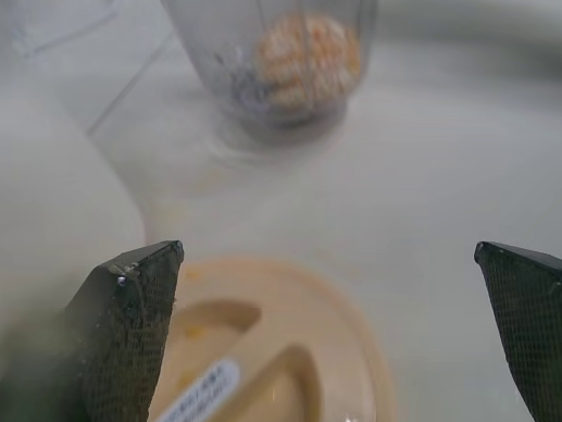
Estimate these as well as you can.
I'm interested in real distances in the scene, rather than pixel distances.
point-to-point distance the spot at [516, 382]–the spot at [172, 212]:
195 mm
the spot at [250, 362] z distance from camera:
148 mm
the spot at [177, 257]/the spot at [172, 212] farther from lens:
the spot at [172, 212]
